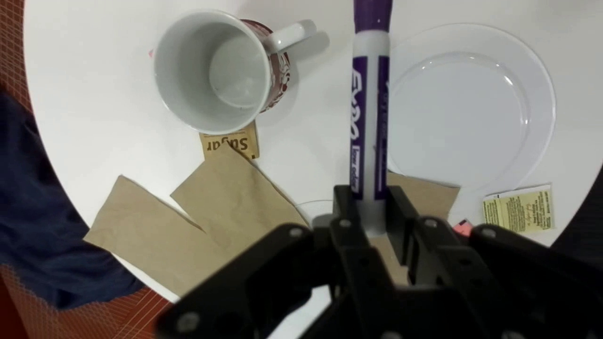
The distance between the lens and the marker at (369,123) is 0.157 meters.
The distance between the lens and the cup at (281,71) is 0.313 meters.
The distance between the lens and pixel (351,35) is 0.327 meters.
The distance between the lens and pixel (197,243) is 0.434 meters.
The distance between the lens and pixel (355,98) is 0.160 meters.
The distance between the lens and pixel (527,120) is 0.338 meters.
